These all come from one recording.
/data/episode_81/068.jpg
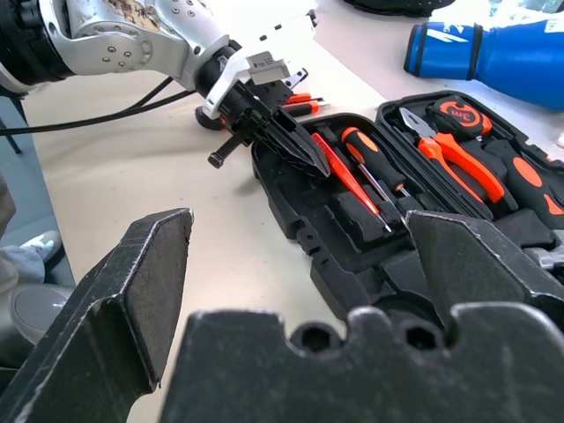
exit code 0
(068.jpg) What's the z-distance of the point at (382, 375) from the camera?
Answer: Roughly 1.8 inches from the viewpoint.
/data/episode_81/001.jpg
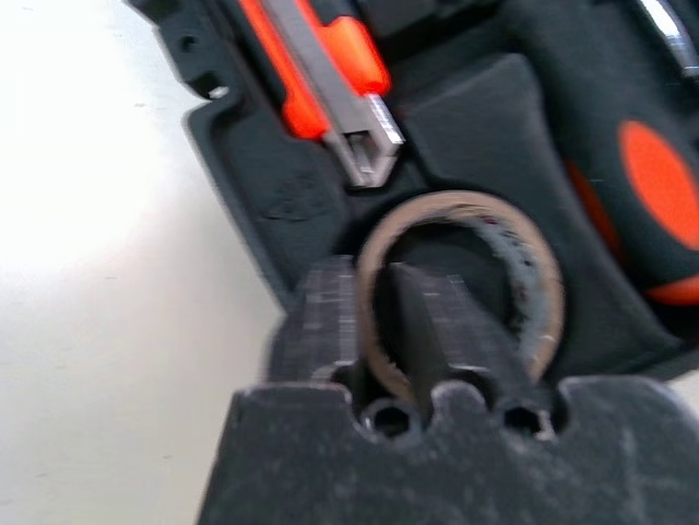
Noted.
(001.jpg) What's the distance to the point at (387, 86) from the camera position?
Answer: 4.4 inches from the camera.
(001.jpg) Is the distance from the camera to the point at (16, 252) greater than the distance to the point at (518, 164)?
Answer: yes
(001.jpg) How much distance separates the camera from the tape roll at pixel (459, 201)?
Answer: I'd say 4.3 inches.
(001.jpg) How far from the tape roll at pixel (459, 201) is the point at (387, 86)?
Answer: approx 1.4 inches
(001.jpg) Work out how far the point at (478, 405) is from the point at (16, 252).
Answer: Estimated: 5.8 inches.
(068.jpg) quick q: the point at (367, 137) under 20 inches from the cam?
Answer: yes
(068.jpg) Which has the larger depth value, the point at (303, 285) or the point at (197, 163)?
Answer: The point at (197, 163) is further away.
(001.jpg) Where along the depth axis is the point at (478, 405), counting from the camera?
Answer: 2.2 inches, roughly.
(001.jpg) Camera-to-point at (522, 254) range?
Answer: Maybe 4.4 inches.
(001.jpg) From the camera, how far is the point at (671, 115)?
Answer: About 4.1 inches from the camera.
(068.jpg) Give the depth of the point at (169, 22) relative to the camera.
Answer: About 9.9 inches.
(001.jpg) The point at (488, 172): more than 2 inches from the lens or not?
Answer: yes
